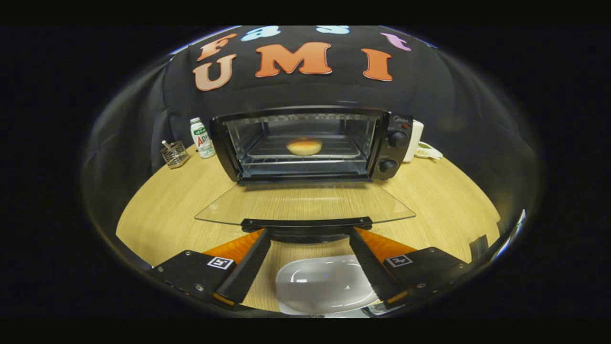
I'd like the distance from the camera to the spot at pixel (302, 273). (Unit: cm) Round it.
around 18cm
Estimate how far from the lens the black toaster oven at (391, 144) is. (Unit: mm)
around 251mm
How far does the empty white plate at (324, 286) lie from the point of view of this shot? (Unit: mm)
around 162mm
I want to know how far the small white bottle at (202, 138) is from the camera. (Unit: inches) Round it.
around 17in
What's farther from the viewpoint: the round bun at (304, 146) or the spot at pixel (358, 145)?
the spot at pixel (358, 145)
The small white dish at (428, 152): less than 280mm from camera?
no
